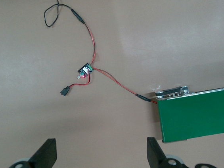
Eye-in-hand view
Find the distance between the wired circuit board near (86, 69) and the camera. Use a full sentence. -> From the viewpoint of this photo, the wired circuit board near (86, 69) is 56.3 cm away.
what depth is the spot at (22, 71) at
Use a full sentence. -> Measured from the camera, the spot at (22, 71) is 57.3 cm away.
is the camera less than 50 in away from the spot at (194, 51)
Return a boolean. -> True
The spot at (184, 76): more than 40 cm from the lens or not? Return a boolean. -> True
